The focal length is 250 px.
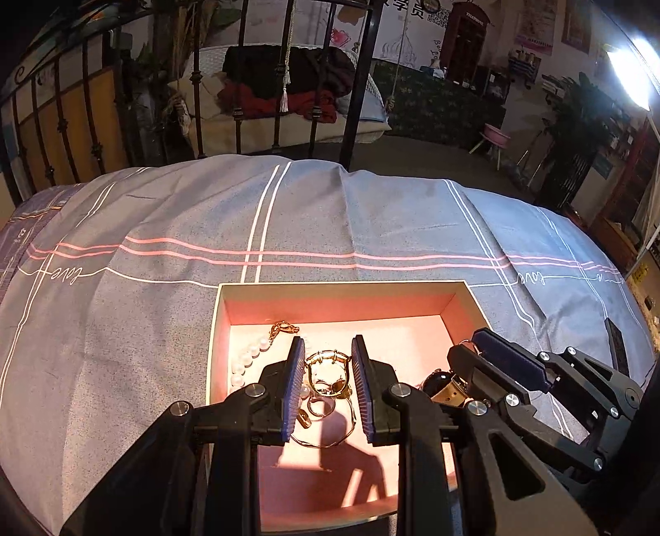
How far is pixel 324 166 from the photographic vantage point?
0.376 m

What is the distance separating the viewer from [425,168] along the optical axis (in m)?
1.727

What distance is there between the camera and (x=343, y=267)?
250mm

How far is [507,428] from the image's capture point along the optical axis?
54 mm

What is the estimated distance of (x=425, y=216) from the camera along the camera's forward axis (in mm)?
332

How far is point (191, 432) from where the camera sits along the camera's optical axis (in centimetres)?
5.8

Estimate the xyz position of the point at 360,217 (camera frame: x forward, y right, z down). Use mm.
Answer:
(301, 38, -74)

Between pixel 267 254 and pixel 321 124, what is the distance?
110.2 cm

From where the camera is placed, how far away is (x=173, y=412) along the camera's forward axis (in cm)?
6.2

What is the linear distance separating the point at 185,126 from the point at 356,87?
82.6 cm

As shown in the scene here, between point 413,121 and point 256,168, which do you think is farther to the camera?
point 413,121

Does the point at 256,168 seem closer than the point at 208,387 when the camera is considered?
No

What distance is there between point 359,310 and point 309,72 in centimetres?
143.4

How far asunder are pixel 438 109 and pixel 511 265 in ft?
8.165

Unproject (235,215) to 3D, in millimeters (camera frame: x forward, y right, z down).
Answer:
(269, -106, -71)

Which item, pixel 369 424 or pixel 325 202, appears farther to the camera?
pixel 325 202

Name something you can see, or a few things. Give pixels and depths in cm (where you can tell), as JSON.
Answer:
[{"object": "gold watch", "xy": [448, 390], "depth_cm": 13.8}, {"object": "black iron bed rail", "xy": [359, 85], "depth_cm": 59.2}, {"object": "shallow pink-lined box", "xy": [342, 303], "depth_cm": 19.3}, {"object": "grey-blue bedspread", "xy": [165, 231], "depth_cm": 22.4}, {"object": "bright lamp", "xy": [631, 78]}, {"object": "dark remote", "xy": [617, 346]}]

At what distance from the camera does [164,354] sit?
0.515 feet
